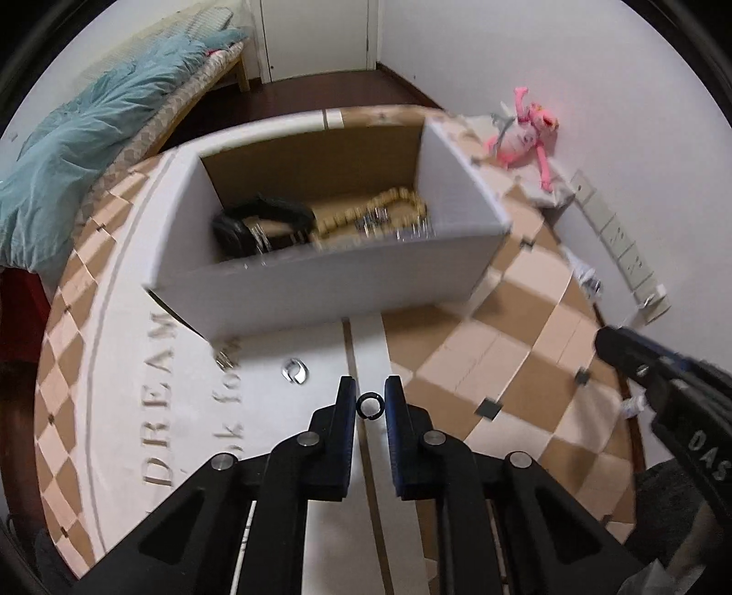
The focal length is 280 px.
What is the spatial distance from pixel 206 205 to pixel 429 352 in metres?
0.185

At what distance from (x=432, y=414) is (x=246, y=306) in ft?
0.384

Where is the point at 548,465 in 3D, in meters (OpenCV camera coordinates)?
(0.114, 0.097, 0.130)

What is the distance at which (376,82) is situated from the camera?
152.2 centimetres

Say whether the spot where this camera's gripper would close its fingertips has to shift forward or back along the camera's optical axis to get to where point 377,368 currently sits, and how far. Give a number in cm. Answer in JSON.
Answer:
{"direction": "forward", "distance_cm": 3.1}

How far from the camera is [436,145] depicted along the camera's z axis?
6.66 inches

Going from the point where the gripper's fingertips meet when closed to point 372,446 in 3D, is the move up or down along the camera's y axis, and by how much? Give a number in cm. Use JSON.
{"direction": "down", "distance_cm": 3.9}

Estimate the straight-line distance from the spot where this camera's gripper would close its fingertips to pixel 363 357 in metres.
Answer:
0.035

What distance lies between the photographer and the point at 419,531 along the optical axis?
0.117 meters

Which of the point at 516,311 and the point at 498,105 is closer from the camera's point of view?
the point at 516,311

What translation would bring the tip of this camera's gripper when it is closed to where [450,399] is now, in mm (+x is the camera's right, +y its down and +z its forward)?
(49, 17, 22)

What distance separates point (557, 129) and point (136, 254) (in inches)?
38.26

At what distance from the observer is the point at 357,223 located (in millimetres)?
208

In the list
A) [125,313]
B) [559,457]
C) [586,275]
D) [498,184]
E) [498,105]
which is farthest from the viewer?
[498,105]

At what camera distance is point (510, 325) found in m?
0.175

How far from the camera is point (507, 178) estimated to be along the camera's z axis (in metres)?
0.253

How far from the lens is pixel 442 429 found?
14.4cm

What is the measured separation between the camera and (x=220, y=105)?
4.632ft

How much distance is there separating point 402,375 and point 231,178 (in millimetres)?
189

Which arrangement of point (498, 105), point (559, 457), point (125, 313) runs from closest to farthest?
point (559, 457) < point (125, 313) < point (498, 105)

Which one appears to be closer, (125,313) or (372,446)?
(372,446)

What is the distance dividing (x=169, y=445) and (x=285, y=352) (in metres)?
0.103

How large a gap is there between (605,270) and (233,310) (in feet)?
2.712

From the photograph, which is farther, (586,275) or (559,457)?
(586,275)

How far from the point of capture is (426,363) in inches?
6.40

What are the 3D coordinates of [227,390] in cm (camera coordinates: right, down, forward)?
(-8.5, 4.8, 15.2)

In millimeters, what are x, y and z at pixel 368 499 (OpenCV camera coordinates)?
(0, 101, 126)
